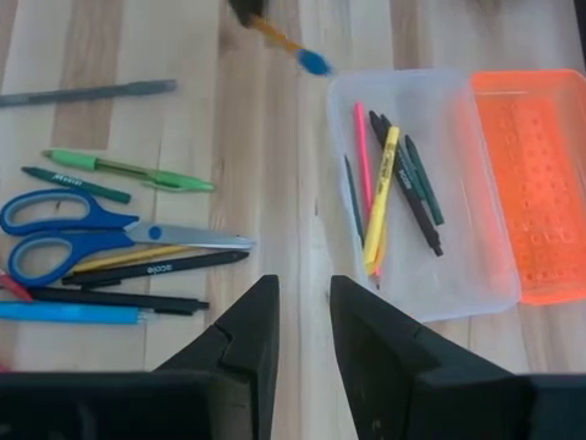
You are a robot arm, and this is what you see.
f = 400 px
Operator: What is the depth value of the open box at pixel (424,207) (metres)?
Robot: 0.372 metres
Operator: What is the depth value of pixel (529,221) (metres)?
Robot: 0.392 metres
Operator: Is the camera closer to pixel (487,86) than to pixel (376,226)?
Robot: No
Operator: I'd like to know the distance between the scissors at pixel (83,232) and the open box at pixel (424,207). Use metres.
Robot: 0.293 metres
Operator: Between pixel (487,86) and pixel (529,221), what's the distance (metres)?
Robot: 0.139 metres
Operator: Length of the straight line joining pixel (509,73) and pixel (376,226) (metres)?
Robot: 0.210 metres
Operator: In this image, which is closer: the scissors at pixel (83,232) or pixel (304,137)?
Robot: The scissors at pixel (83,232)
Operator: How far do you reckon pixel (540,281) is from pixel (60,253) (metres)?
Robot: 0.419 metres
